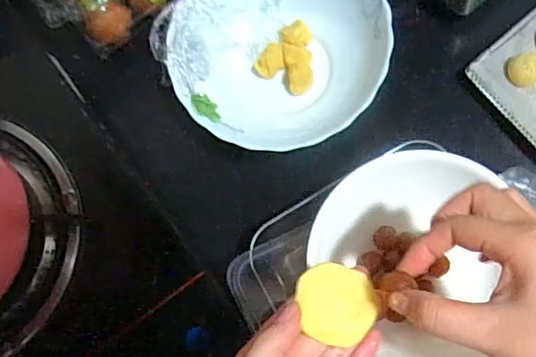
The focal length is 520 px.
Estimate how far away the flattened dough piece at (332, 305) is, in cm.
31.6
